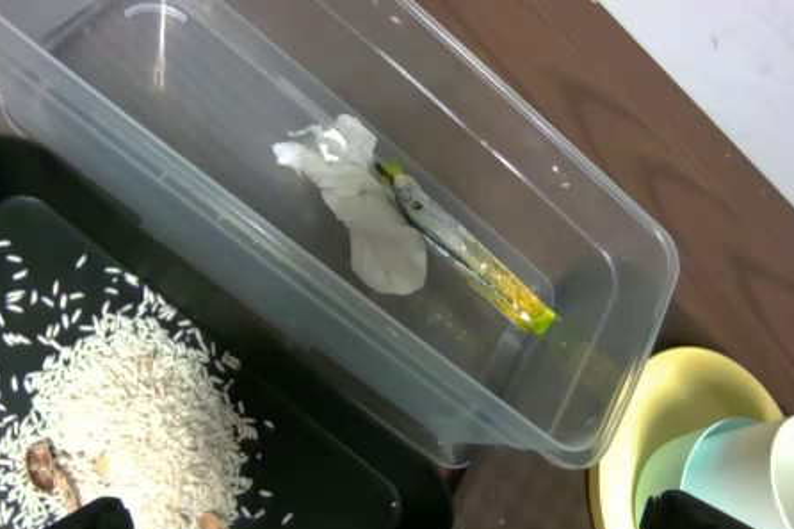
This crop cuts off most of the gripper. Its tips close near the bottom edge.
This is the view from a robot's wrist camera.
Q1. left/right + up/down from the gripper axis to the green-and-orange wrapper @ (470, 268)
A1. 4.6 centimetres to the right, 3.9 centimetres down

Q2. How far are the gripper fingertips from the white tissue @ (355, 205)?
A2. about 22.3 centimetres

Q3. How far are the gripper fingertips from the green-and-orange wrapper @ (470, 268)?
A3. about 23.2 centimetres

